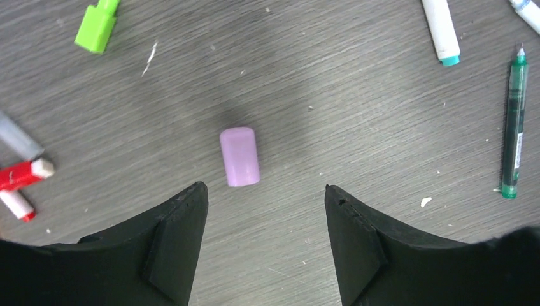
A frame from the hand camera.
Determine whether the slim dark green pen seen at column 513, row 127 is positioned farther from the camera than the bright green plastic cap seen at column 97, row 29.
Yes
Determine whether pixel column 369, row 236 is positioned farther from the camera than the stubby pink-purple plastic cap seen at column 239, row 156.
No
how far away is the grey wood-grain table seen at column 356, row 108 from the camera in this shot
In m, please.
0.202 meters
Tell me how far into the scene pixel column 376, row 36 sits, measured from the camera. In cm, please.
18.6 centimeters
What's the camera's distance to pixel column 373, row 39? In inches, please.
7.3 inches
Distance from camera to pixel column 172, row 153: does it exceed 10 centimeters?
Yes
